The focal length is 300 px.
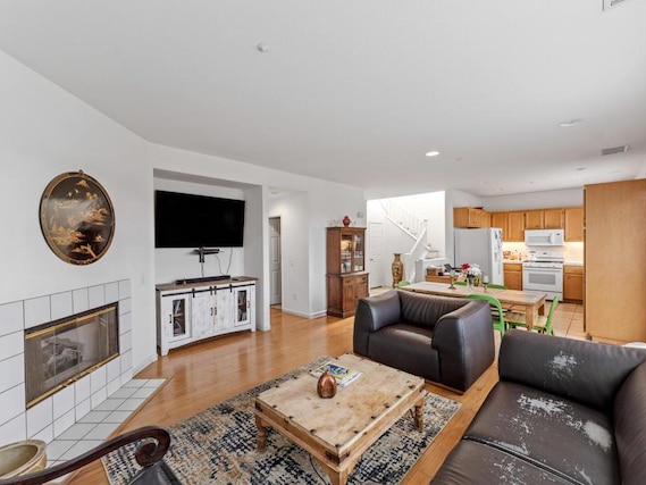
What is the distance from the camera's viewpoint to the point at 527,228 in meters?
7.46

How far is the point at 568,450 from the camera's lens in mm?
1403

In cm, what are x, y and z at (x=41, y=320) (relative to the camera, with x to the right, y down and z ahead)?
(-196, 54, 197)

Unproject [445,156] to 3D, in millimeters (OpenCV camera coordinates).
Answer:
(1613, -1148, 4081)

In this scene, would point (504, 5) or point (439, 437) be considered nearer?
point (504, 5)

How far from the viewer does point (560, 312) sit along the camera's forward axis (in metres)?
5.80

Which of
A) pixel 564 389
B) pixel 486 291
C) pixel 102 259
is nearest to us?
pixel 564 389

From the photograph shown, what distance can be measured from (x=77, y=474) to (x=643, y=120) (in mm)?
5357

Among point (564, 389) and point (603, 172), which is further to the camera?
point (603, 172)

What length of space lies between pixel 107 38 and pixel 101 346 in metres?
2.43

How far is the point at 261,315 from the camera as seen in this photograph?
4602 millimetres

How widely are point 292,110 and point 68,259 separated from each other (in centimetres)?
213

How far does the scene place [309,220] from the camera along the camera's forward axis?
5.34 m

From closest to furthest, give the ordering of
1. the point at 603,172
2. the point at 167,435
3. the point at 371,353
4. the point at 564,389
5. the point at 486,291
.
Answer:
the point at 167,435 → the point at 564,389 → the point at 371,353 → the point at 486,291 → the point at 603,172

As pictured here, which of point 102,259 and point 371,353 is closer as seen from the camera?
point 102,259

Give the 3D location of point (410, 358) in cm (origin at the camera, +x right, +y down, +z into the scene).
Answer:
(86, 115, 303)

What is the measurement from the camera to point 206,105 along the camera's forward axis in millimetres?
2409

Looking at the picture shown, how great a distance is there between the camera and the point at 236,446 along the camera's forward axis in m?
1.99

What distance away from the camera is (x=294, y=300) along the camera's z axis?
18.5 ft

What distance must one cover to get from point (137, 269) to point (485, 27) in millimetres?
3488

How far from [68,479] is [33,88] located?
248 cm

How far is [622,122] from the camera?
305 cm

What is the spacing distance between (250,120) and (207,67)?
2.79 ft
